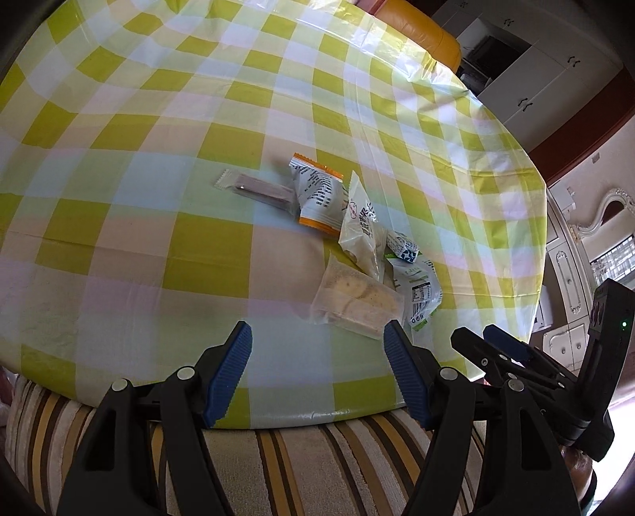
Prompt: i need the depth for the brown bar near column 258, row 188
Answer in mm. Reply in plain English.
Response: From the lens, the brown bar near column 258, row 188 is about 172mm away.

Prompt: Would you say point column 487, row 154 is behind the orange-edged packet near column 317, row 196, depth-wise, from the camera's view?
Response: Yes.

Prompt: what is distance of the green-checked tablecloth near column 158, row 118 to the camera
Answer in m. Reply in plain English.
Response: The range from the camera to the green-checked tablecloth near column 158, row 118 is 0.169m.

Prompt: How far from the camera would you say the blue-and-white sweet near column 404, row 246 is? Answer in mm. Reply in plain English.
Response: The distance from the camera to the blue-and-white sweet near column 404, row 246 is 199mm.

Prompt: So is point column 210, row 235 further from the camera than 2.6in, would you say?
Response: Yes.

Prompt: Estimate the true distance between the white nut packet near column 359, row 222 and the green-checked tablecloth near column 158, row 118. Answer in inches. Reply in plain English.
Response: The distance separating the white nut packet near column 359, row 222 and the green-checked tablecloth near column 158, row 118 is roughly 8.5in.

